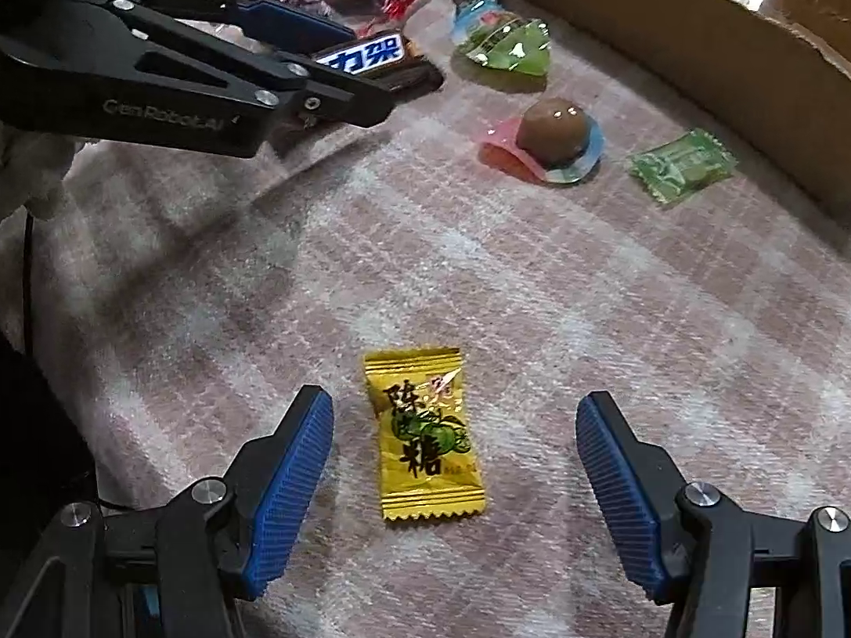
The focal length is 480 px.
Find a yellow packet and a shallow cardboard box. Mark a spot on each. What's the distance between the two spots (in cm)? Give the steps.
Yellow packet: at (428, 466), depth ≈ 12.2 cm
Shallow cardboard box: at (823, 88), depth ≈ 13.4 cm
Offset in the image plane ≈ 19.4 cm
Depth offset = 13.4 - 12.2 = 1.2 cm
Distance = √(offset in the image plane² + depth offset²) = √(19.4² + 1.2²) = 19.4 cm
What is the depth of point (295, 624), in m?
0.104
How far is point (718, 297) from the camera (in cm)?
15.2
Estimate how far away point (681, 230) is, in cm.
16.6
